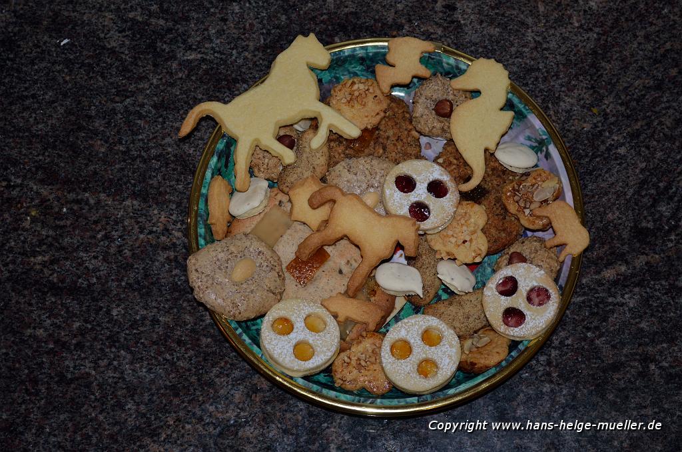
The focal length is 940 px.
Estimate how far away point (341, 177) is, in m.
0.617
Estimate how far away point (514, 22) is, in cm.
72.5
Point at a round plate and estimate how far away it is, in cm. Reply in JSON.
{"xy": [463, 383], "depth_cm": 60.6}
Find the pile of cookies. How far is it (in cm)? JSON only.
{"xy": [381, 222], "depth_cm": 59.4}
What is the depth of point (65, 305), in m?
0.700
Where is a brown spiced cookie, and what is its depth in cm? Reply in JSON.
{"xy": [486, 196], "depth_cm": 63.5}
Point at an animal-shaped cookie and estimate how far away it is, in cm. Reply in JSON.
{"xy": [276, 108], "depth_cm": 61.1}
